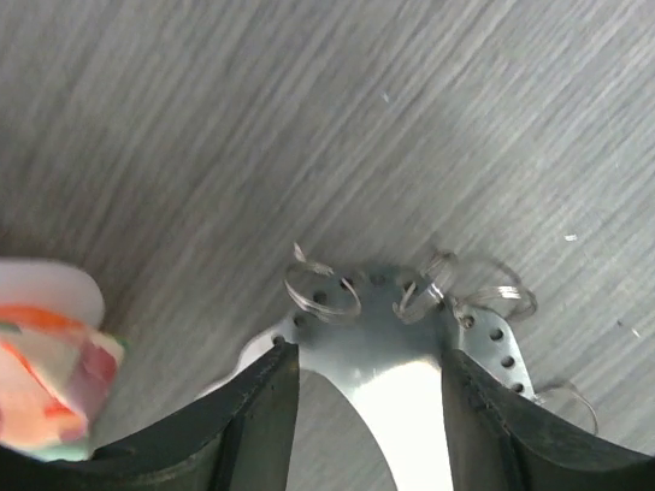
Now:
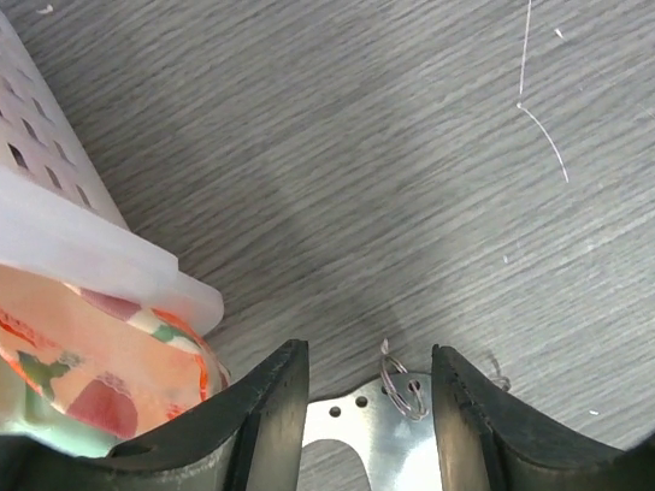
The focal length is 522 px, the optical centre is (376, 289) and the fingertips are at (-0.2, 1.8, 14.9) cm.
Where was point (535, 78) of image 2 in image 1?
out of view
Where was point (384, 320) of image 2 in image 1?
[283, 225]
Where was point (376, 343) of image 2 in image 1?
[288, 253]
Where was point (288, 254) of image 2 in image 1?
[152, 194]
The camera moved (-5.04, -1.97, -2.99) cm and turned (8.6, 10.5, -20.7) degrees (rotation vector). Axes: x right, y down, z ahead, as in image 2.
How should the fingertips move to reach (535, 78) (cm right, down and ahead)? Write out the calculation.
In image 1: out of view, so can't triangulate
Depth ≈ 15.8 cm
Right of the camera = (x - centre x) * depth / focal length = (535 - 376) * 15.8 / 522 = 4.8 cm
Down from the camera = (y - centre y) * depth / focal length = (78 - 289) * 15.8 / 522 = -6.4 cm
From the fingertips = (right, down, depth) - fingertips = (4.8, -6.4, 15.8) - (-0.2, 1.8, 14.9) = (5.0, -8.2, 0.9) cm
Between the fingers? no
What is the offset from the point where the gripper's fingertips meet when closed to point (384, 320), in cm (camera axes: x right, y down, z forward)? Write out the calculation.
In image 1: (283, 225)
Lens distortion: small
With the camera's turn undone = (283, 225) rotated by (-8.6, -10.5, 20.7) degrees = (200, 254)
Parallax in x = 200 - 384 = -184 px
Pixels from centre = 200 - 376 = -176 px
Depth = (focal length * move right - pixels from centre * move ahead) / parallax = (522 * (-5.04) - (-176) * (-2.99)) / (-184) = (-2630.88 - 526.24) / (-184) = -3157.12 / (-184) = 17.2 cm
Right of the camera = (x - centre x) * depth / focal length = (384 - 376) * 17.2 / 522 = 0.3 cm
Down from the camera = (y - centre y) * depth / focal length = (320 - 289) * 17.2 / 522 = 1.0 cm
From the fingertips = (right, down, depth) - fingertips = (0.3, 1.0, 17.2) - (-0.2, 1.8, 14.9) = (0.5, -0.8, 2.3) cm
Between the fingers? no
